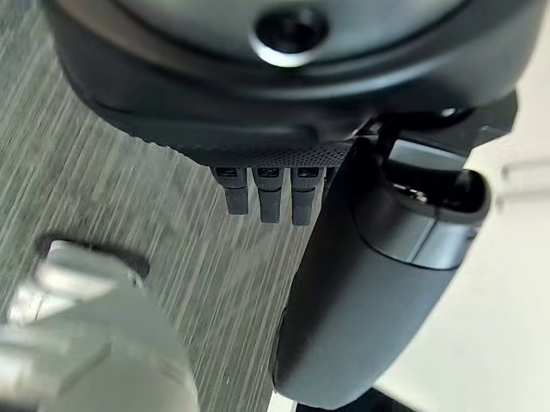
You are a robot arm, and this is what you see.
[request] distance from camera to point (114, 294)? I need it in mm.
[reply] 207 millimetres
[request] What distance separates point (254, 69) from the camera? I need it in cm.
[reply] 4.7 centimetres
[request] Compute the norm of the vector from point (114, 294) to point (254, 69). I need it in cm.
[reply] 22.5 centimetres
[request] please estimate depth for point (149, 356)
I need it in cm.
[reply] 15.1 centimetres
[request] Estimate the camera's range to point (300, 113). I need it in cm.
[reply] 5.2 centimetres
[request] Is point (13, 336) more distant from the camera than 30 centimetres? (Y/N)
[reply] N
